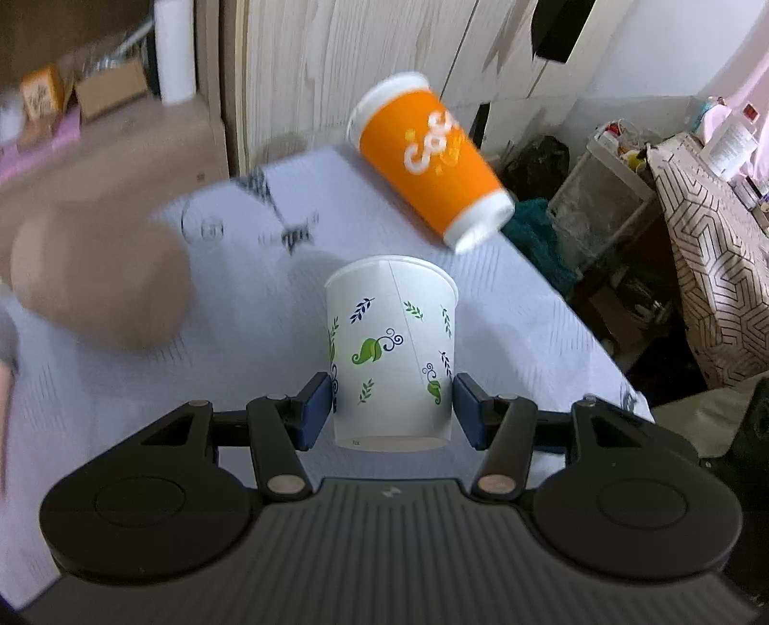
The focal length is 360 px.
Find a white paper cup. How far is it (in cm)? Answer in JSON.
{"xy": [390, 306], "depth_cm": 14.3}
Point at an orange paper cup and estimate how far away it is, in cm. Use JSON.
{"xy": [402, 129], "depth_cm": 24.7}
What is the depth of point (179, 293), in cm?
17.9
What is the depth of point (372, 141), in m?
0.27
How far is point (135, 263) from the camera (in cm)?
13.9
